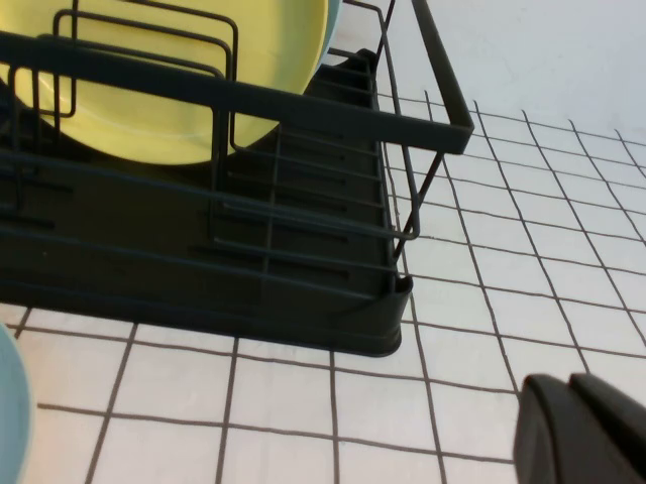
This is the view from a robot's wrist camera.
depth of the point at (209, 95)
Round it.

around 22 centimeters

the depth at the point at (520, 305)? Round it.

around 36 centimeters

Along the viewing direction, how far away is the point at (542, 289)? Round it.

around 38 centimeters

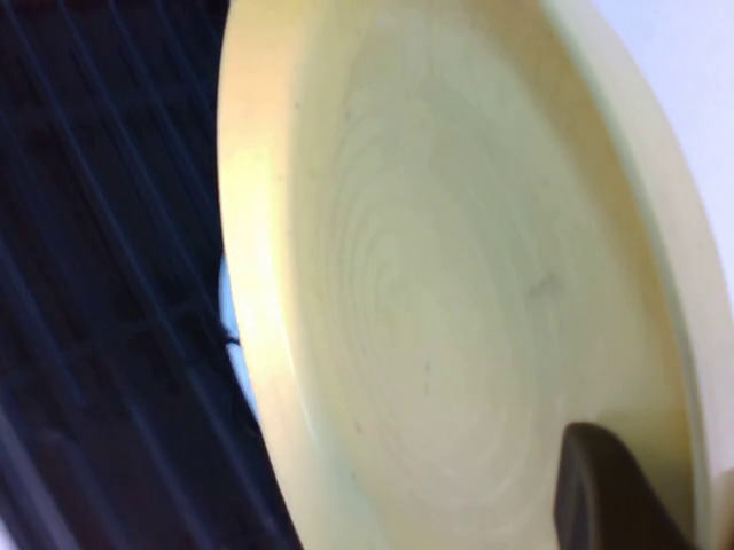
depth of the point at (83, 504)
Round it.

around 37 centimeters

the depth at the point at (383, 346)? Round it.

around 22 centimeters

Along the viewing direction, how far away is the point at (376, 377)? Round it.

around 23 centimeters

